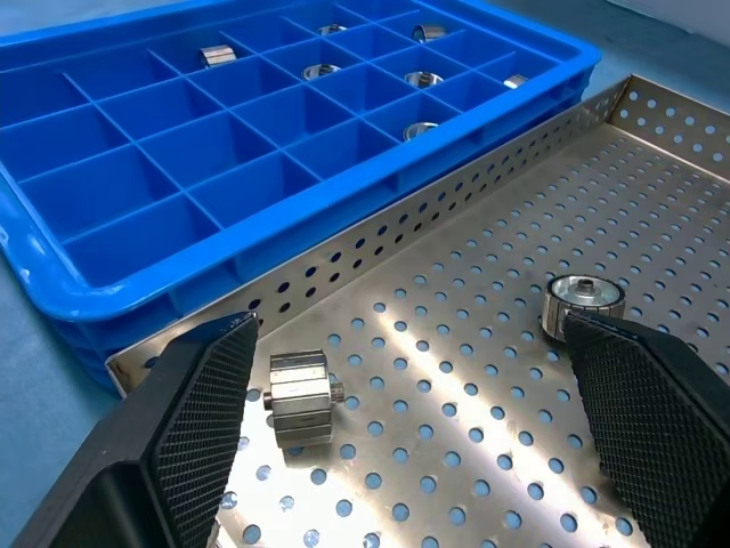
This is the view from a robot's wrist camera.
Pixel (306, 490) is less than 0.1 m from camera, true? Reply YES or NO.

NO.

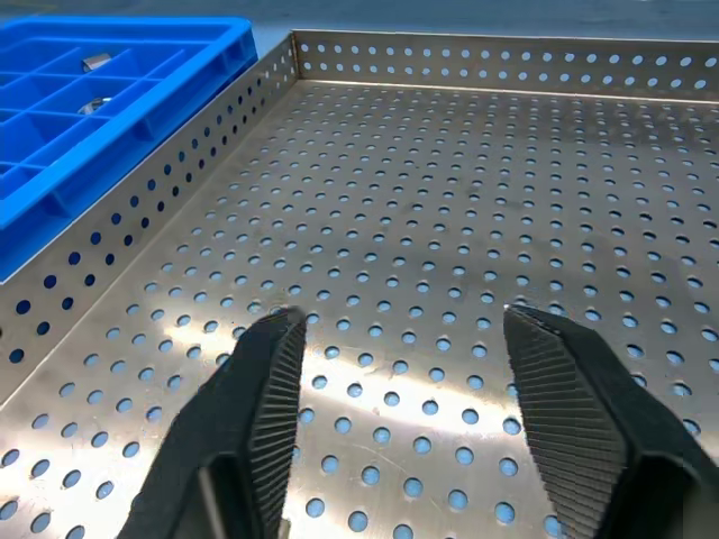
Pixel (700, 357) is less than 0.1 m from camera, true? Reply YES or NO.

NO.

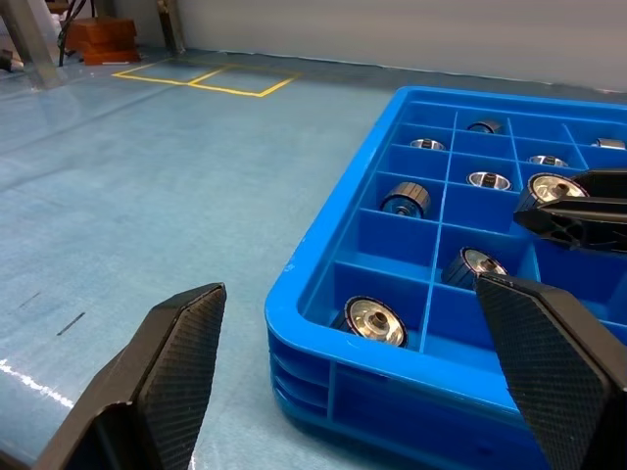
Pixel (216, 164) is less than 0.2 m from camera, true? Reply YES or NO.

NO.

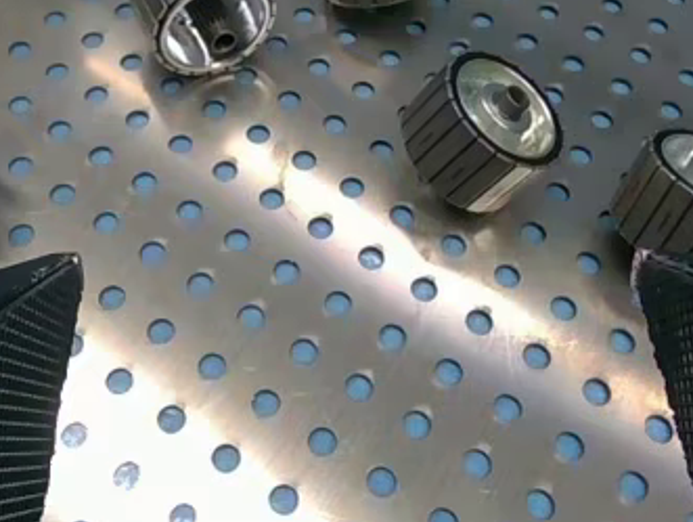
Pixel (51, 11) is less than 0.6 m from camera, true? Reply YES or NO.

YES.

